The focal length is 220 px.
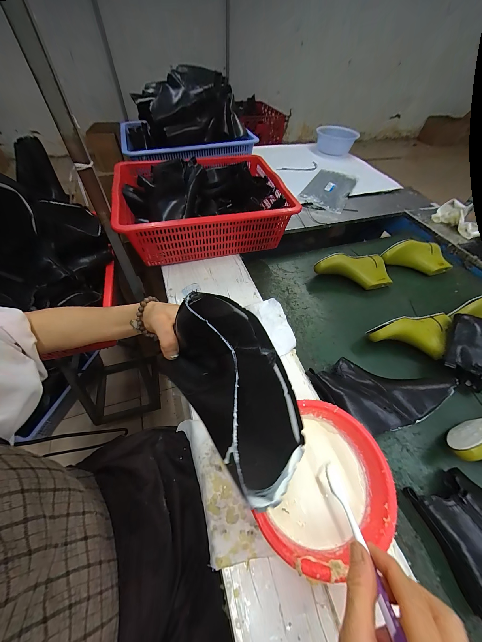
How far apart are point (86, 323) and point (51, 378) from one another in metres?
0.976

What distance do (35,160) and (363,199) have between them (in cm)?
112.6

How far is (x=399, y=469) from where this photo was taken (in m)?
0.398

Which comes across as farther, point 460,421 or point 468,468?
point 460,421

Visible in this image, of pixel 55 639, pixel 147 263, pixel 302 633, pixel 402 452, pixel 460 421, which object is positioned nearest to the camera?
pixel 55 639

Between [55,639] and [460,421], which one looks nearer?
[55,639]

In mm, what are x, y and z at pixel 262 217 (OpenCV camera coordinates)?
(55, -262, 564)

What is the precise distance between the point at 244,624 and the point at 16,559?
0.285 m

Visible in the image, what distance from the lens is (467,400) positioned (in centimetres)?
48.9

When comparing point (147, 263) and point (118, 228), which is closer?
point (118, 228)

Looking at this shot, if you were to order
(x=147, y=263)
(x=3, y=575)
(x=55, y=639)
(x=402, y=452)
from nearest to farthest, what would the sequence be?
(x=3, y=575) < (x=55, y=639) < (x=402, y=452) < (x=147, y=263)

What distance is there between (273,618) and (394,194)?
1363 mm

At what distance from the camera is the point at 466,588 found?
0.302 metres

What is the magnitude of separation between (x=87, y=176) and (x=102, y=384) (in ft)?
3.499

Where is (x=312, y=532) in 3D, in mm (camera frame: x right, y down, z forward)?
(95, 281, 297)

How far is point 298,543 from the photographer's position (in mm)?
287

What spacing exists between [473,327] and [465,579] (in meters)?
0.440

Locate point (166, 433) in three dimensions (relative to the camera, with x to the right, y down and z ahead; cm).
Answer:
(-15.1, 22.9, 45.3)

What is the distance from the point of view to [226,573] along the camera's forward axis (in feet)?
0.967

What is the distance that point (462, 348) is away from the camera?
478 millimetres

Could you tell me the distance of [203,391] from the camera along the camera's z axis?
234 millimetres

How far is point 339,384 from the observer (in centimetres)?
44.1

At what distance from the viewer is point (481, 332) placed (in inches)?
19.20
